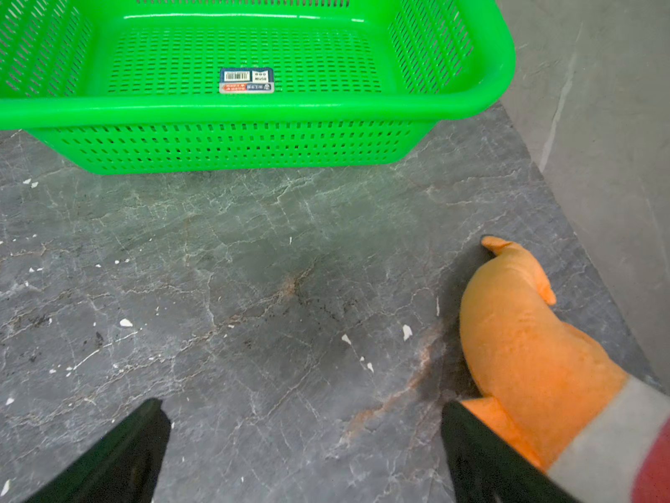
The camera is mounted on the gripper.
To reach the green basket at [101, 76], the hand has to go left.
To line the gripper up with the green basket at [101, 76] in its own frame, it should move 20.1 centimetres to the left and 10.8 centimetres up.
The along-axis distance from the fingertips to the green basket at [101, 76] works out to 25.0 centimetres.
